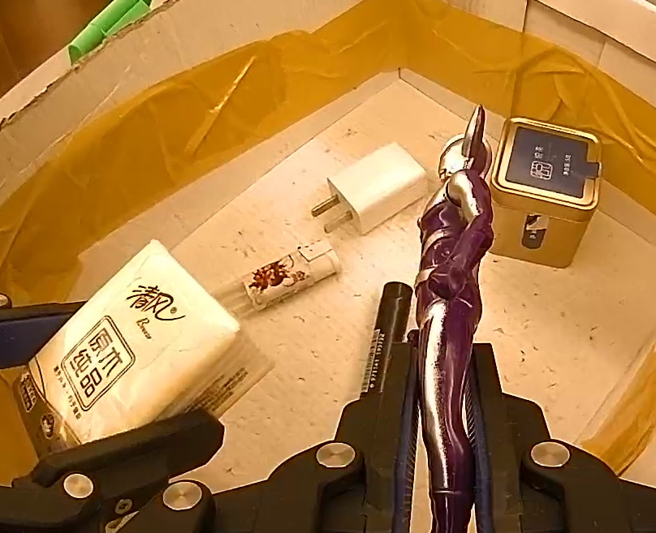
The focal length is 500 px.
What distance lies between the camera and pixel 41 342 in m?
0.141

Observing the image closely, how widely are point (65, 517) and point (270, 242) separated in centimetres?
19.2

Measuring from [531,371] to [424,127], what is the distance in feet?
0.509

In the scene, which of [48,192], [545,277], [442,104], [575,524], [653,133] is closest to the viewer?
[575,524]

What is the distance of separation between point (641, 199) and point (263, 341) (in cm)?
19.5

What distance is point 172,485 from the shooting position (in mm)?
77

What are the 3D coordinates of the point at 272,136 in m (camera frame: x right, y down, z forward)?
(-0.033, -0.071, 0.273)

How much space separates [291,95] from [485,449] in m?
0.225

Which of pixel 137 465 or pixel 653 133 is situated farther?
pixel 653 133

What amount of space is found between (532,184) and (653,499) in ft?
0.504

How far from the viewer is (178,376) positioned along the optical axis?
0.402ft

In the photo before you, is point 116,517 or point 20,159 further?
point 20,159

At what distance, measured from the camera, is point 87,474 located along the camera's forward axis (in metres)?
0.097

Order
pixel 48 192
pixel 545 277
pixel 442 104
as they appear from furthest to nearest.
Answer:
pixel 442 104
pixel 545 277
pixel 48 192

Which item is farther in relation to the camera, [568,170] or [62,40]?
[62,40]

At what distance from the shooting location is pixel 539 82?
0.213 meters

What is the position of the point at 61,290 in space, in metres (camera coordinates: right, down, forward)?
(-0.140, 0.014, 0.233)

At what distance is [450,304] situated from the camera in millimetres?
105

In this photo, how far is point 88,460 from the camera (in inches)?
3.94

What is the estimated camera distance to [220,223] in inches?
10.81

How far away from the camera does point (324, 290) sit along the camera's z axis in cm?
24.3

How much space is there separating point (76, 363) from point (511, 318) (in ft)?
0.592

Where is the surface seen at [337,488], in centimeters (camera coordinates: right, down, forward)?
(0.0, 3.7, 7.7)
